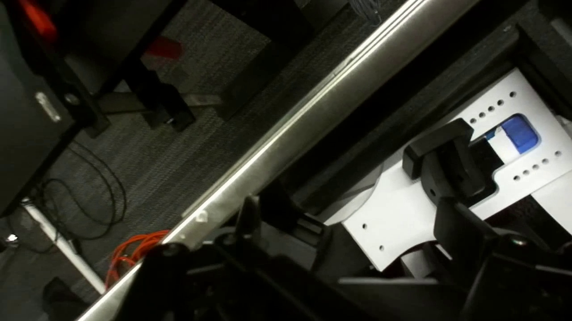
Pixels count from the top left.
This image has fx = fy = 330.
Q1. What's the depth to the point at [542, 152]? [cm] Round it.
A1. 20cm

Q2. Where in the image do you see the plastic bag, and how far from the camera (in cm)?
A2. plastic bag not visible

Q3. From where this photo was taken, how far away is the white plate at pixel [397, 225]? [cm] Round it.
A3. 21cm

